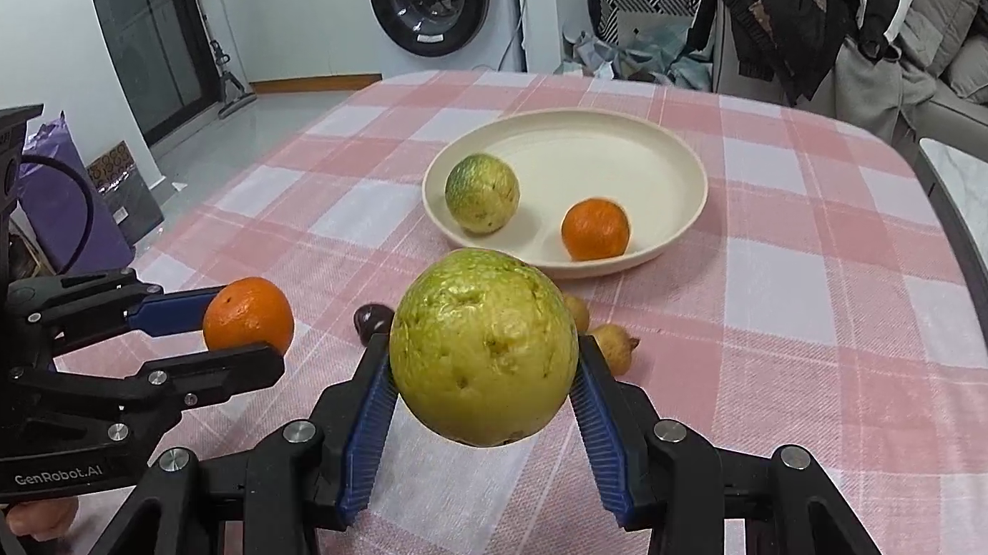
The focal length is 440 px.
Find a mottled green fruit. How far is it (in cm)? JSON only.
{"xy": [483, 335], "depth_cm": 9.0}
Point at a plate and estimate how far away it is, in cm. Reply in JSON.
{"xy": [567, 157], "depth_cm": 33.4}
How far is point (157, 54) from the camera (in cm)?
163.3
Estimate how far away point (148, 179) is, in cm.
127.4
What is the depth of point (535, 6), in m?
1.233
